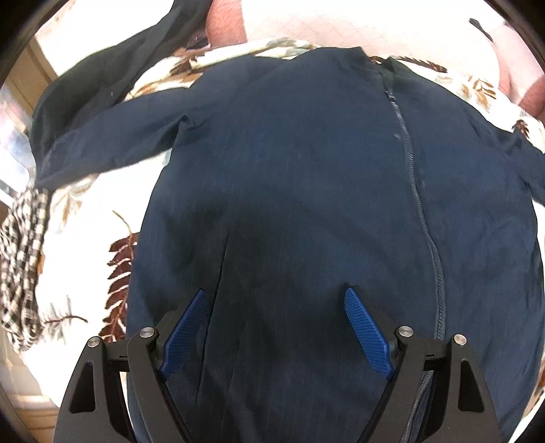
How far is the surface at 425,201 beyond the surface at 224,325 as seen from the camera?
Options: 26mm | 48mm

26mm

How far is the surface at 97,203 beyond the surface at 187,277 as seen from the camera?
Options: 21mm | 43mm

43mm

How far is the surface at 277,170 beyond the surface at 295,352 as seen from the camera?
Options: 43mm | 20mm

43mm

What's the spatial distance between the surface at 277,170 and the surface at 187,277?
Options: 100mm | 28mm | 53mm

100mm

